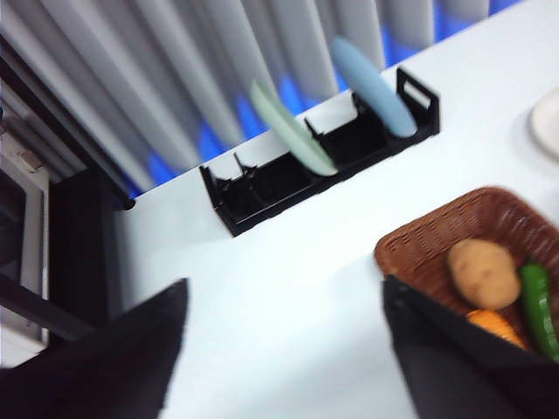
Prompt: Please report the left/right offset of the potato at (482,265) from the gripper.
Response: My estimate is 0.219 metres to the right.

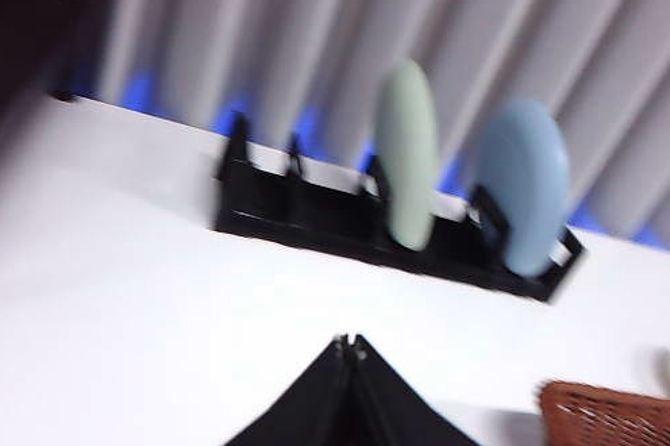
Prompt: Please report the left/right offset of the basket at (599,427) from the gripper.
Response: My estimate is 0.186 metres to the right.

